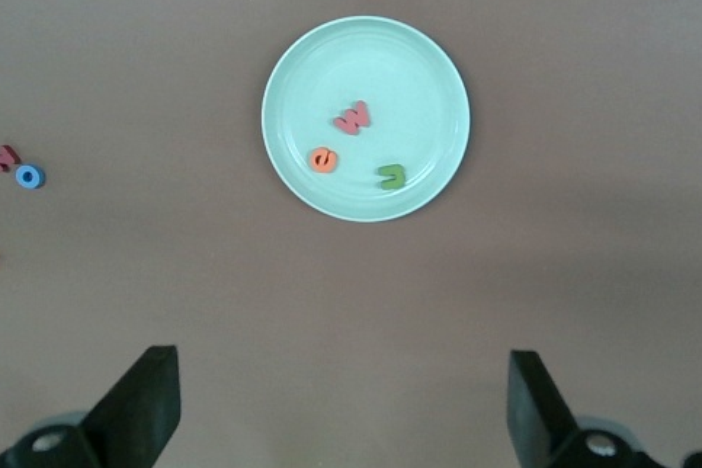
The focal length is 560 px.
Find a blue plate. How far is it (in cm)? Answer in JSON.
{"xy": [374, 61], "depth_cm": 54.7}
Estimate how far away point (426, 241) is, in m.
0.588
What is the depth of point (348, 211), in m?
0.567
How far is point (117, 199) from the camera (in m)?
0.591
